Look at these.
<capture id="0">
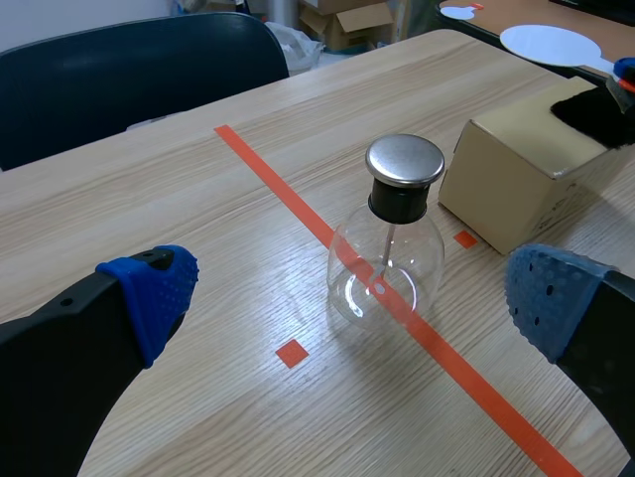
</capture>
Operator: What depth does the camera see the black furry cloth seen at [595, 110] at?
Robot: The z-distance from the camera to the black furry cloth seen at [595, 110] is 14.3 inches.
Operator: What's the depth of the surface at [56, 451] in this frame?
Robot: The surface at [56, 451] has a depth from the camera of 2.7 inches.
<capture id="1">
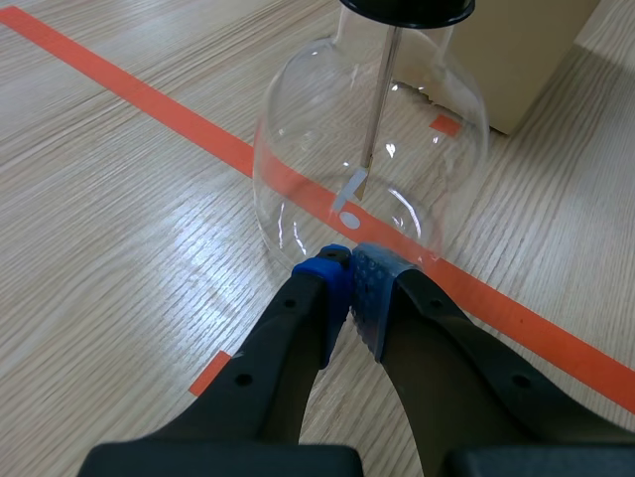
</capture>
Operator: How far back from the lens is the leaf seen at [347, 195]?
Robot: The depth of the leaf seen at [347, 195] is 8.3 inches.
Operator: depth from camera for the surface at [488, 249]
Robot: The distance from the camera to the surface at [488, 249] is 8.0 inches.
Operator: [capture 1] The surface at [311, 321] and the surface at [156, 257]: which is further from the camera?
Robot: Between the surface at [311, 321] and the surface at [156, 257], the object deeper in the scene is the surface at [156, 257].
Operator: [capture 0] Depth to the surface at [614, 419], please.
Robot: The picture puts the surface at [614, 419] at a depth of 3.1 inches.
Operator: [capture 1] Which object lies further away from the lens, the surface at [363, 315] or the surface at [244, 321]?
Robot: Between the surface at [363, 315] and the surface at [244, 321], the more distant from the lens is the surface at [244, 321].
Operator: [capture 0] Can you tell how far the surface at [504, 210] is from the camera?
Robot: The range from the camera to the surface at [504, 210] is 14.4 inches.
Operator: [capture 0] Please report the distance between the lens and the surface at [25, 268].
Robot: The surface at [25, 268] sits 14.3 inches from the camera.
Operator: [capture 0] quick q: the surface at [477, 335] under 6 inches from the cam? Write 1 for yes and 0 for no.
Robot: 0
